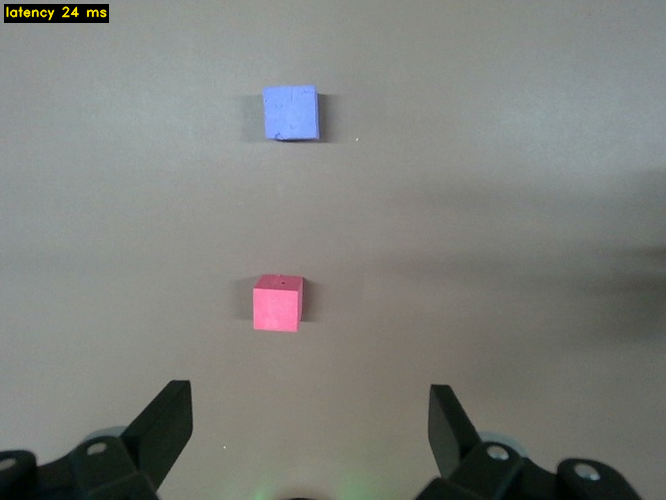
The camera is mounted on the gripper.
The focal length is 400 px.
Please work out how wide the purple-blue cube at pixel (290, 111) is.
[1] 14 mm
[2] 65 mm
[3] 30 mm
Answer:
2
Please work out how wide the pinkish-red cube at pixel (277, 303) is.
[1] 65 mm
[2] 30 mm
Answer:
1
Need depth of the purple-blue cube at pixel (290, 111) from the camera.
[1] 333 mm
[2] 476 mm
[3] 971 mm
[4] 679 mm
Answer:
2
